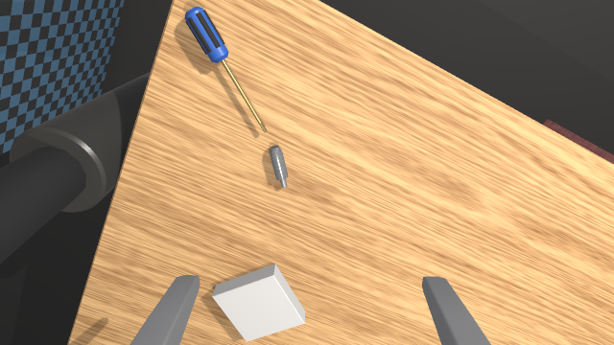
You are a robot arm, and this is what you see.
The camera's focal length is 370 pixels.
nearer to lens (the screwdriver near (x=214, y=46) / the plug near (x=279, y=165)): the screwdriver
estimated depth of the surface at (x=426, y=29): 92.7 centimetres
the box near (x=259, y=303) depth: 41.5 centimetres
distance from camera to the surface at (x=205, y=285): 43.2 centimetres
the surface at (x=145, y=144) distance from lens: 35.5 centimetres
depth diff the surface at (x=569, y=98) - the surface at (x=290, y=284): 56.5 centimetres
